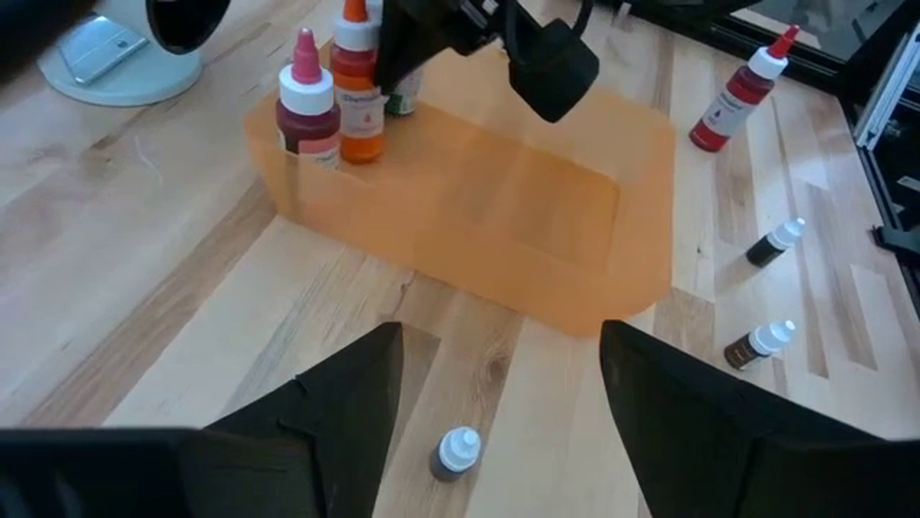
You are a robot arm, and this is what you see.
**What forward distance along the approach axis separates the fingertips from the small bottle located at <752, 81>? In inches, please.**
about 13.6 in

**Which way is the pink-capped bottle located at <308, 115> from the hand, and how far along each of the hand's axes? In inches, please.**
3.6 in to the left; 1.8 in up; 6.3 in forward

**Find how much the small bottle located at <752, 81> is above or below the end effector axis, per the wrist camera. In inches, please.**
2.7 in up

